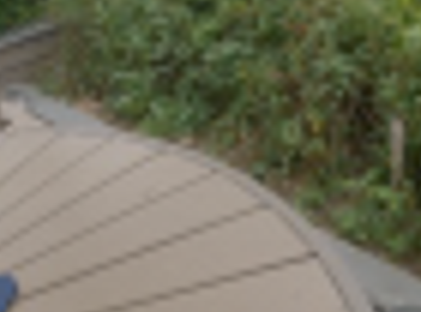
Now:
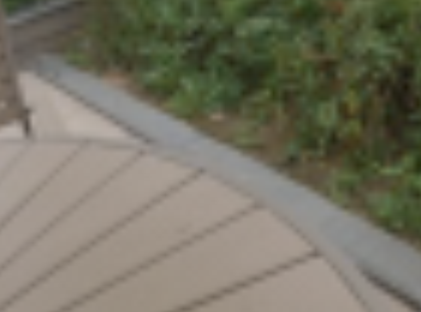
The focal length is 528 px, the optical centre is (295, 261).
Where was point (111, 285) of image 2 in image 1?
[85, 235]
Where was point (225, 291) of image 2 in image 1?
[187, 235]
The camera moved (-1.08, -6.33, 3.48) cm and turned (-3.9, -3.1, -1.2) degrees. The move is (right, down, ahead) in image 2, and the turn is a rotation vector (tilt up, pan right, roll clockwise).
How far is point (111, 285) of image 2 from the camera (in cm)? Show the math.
In image 1: (85, 235)
Lens distortion: too large to triangulate
Depth by eye ≈ 33.9 cm
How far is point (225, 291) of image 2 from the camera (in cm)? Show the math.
In image 1: (187, 235)
Lens distortion: small
With the camera's turn undone = (187, 235) rotated by (3.9, 3.1, 1.2) degrees = (217, 197)
Parallax in y = 197 - 291 = -94 px
Pixels from centre = 197 - 261 = -64 px
Depth = (focal length × move down - pixels from centre × move ahead) / parallax = (528 × (-6.33) - (-64) × 3.48) / (-94) = (-3342.24 - (-222.72)) / (-94) = -3119.52 / (-94) = 33.2 cm
